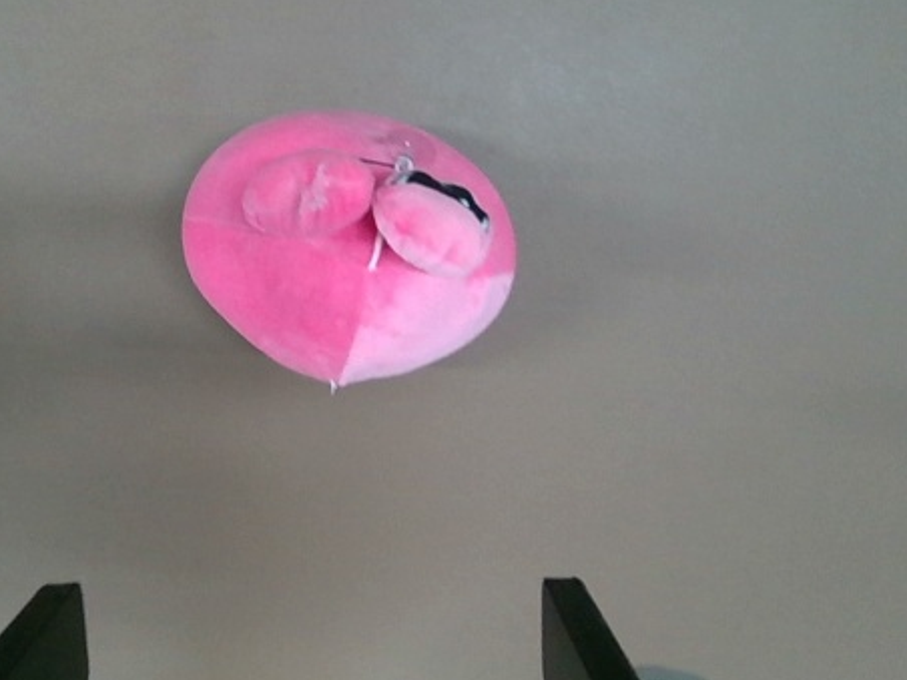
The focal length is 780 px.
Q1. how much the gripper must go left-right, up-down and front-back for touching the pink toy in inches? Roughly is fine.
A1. 0 inches to the right, 3 inches up, 8 inches forward.

